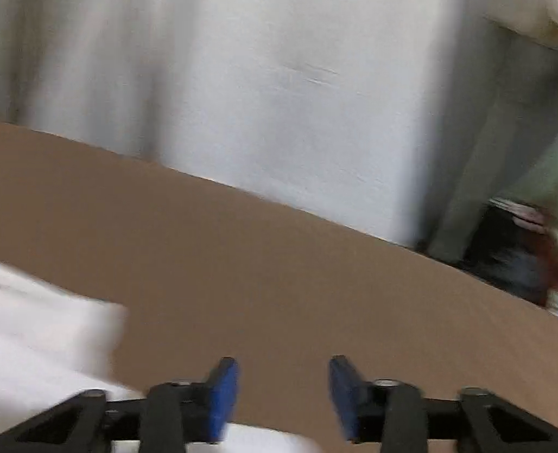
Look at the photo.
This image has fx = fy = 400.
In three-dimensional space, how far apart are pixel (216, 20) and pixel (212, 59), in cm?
7.2 cm.
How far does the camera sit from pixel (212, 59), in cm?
63.1 cm.
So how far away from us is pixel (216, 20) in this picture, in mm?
616 mm.
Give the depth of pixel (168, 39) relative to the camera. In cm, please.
62.4 cm.
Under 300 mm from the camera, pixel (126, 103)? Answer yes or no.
No.
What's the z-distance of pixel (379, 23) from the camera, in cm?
68.3 cm.
